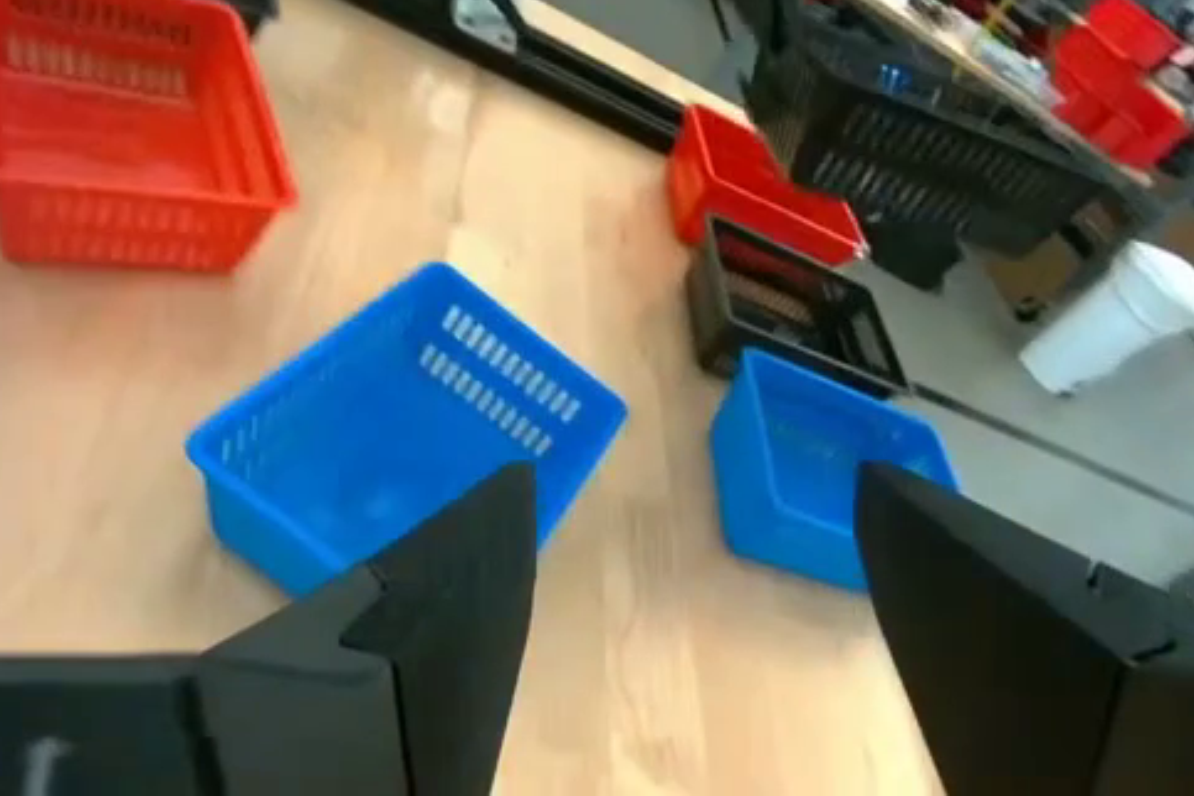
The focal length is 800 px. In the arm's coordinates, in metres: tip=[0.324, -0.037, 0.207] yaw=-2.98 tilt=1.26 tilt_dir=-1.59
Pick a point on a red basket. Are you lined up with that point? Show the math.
Red basket: pixel (124, 139)
Where the gripper would land if lowered vertically: below the picture
Error right in the picture ~ -0.180 m
Error up in the picture ~ 0.291 m
Picture right, in the arm's axes = (cos(yaw), sin(yaw)) = (cos(-2.98), sin(-2.98)) = (-0.987, -0.161)
Picture up, in the arm's axes = (-sin(yaw), cos(yaw)) = (0.161, -0.987)
Move = error right * picture right + error up * picture up = -0.180 * (-0.987, -0.161) + 0.291 * (0.161, -0.987) = (0.225, -0.258) m
New position = tip + move = (0.324, -0.037) + (0.225, -0.258) = (0.549, -0.295) m
Distance to move = sqrt(0.225**2 + (-0.258)**2) = 0.342 m
Lined up (within 0.02 m)? 0.342 >= 0.02, so no
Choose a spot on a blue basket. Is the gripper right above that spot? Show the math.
Blue basket: pixel (431, 396)
Where the gripper would land if lowered vertically: below the picture
Error right in the picture ~ -0.002 m
Error up in the picture ~ 0.205 m
Picture right, in the arm's axes = (cos(yaw), sin(yaw)) = (cos(-2.98), sin(-2.98)) = (-0.987, -0.161)
Picture up, in the arm's axes = (-sin(yaw), cos(yaw)) = (0.161, -0.987)
Move = error right * picture right + error up * picture up = -0.002 * (-0.987, -0.161) + 0.205 * (0.161, -0.987) = (0.035, -0.202) m
New position = tip + move = (0.324, -0.037) + (0.035, -0.202) = (0.359, -0.239) m
Distance to move = sqrt(0.035**2 + (-0.202)**2) = 0.205 m
Lined up (within 0.02 m)? 0.205 >= 0.02, so no
